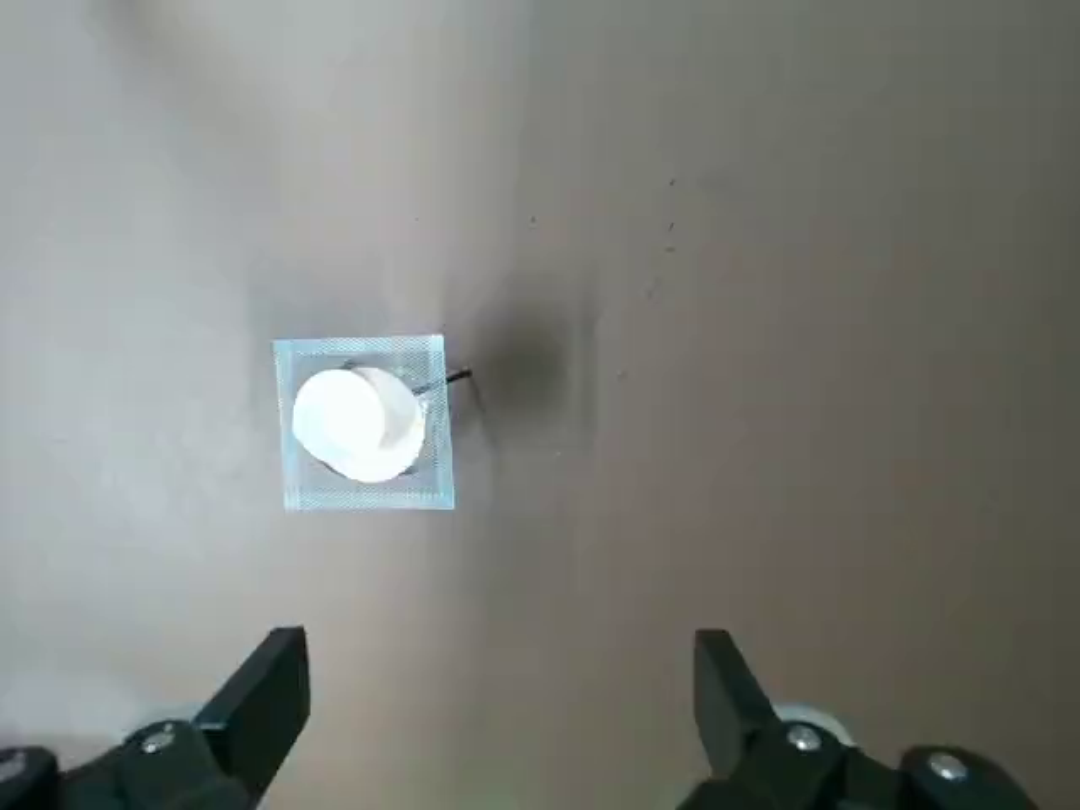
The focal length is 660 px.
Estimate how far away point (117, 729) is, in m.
0.66
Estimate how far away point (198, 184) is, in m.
0.59
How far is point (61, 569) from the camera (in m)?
0.65
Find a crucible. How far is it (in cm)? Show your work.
Position in the image: (360, 424)
Edges: (292, 425), (424, 425)
Apparent span = 424 - 292 = 132 px
Real span: about 9.1 cm
Distance = focal length * real span / apparent span = 660 * 9.1 / 132 = 45.5 cm
